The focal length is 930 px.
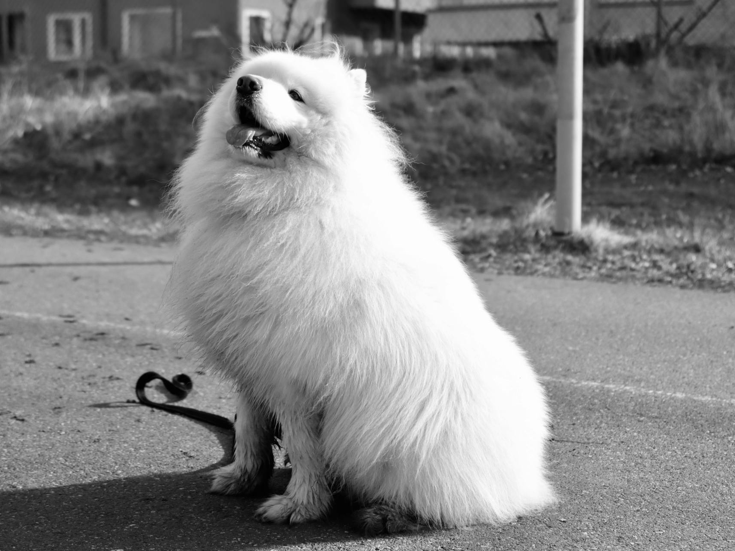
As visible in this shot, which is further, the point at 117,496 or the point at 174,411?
the point at 174,411

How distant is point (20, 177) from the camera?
14.7 meters

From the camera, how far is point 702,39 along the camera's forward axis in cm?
1682

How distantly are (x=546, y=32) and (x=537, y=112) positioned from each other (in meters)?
3.23

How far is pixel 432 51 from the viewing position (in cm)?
1843

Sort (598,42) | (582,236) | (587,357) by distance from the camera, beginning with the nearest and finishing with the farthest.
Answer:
1. (587,357)
2. (582,236)
3. (598,42)

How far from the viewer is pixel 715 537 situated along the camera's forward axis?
140 inches

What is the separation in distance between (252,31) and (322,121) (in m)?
18.5

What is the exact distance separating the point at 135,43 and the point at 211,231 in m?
22.0

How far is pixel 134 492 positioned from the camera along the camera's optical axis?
4037mm

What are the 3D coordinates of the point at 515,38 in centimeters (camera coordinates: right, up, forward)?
(306, 490, 1926)

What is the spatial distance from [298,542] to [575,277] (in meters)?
5.84

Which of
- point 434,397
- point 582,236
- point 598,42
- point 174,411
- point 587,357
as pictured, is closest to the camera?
point 434,397

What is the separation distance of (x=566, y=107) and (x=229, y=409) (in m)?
5.45

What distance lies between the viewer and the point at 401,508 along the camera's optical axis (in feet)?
11.6

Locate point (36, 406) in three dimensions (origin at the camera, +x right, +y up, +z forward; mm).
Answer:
(-1854, -735, 5162)

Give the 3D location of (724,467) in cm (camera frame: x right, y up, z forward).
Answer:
(164, -88, 429)

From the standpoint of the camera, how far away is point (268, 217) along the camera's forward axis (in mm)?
3601

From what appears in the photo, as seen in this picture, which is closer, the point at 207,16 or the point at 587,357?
the point at 587,357

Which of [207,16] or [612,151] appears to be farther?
[207,16]

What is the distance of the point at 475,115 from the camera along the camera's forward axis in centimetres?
1521

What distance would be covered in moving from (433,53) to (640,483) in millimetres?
15120

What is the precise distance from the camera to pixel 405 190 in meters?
3.81
